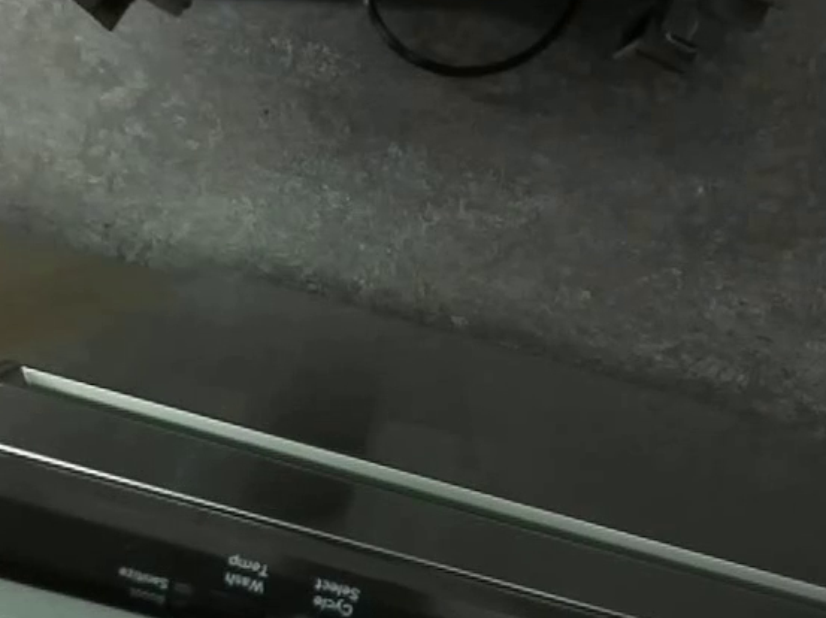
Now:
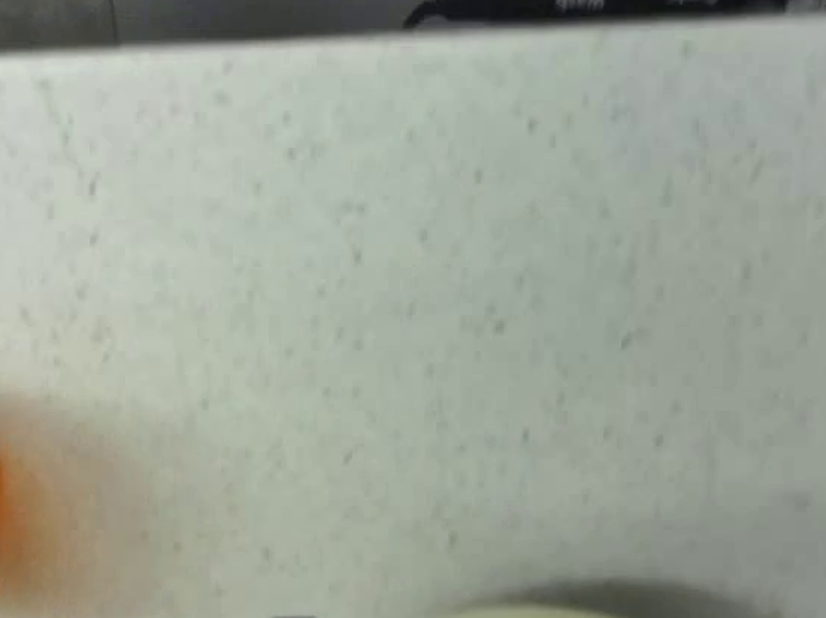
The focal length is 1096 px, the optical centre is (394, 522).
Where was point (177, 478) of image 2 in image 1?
out of view
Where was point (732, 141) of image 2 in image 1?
out of view
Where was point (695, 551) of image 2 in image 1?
out of view
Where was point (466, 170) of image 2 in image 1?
out of view
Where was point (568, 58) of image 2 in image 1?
out of view
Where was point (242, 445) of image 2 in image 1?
out of view
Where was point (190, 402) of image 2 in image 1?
out of view
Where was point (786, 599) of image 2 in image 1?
out of view
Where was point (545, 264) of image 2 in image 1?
out of view
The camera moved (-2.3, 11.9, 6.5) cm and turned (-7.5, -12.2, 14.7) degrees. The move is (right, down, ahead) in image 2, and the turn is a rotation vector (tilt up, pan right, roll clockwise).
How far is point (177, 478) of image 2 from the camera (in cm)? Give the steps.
Match in image 1: out of view, so can't triangulate
Estimated depth ≈ 30.9 cm
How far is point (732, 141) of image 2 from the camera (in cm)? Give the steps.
Match in image 1: out of view, so can't triangulate
Estimated depth ≈ 25.1 cm
